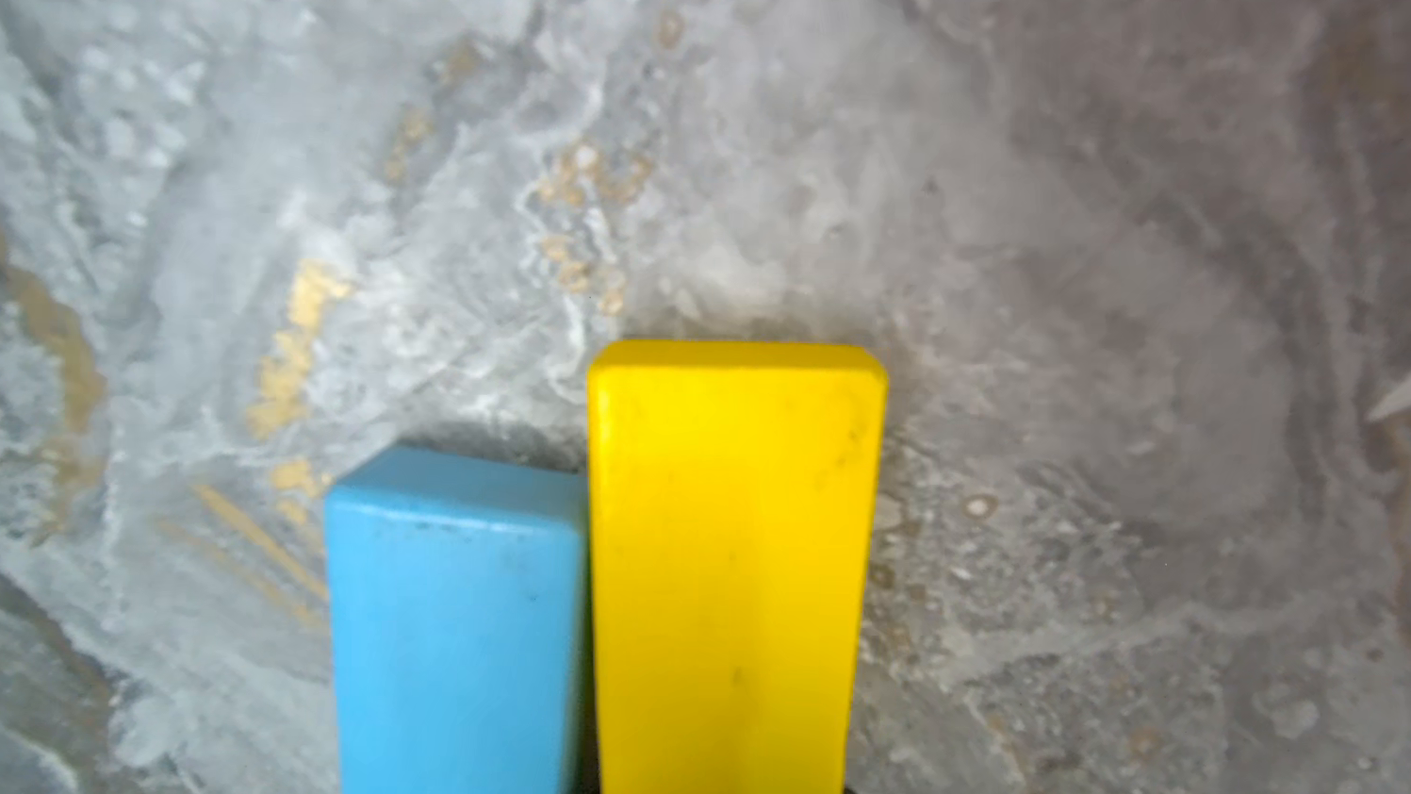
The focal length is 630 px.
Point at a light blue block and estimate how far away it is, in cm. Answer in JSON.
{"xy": [453, 537], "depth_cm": 6.7}
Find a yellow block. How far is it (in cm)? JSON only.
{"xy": [730, 432], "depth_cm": 6.3}
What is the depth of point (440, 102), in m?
0.067
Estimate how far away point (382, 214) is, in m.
0.071
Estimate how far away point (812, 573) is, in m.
0.067
